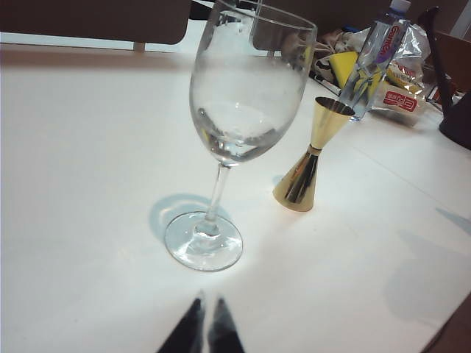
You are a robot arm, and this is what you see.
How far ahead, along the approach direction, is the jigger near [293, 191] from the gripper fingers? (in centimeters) 26.5 cm.
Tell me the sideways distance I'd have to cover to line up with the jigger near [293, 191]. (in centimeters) Right: 6.6 cm.
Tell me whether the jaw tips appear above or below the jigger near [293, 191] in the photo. Below.
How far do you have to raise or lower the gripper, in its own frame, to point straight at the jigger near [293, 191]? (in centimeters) Down: 12.2 cm.
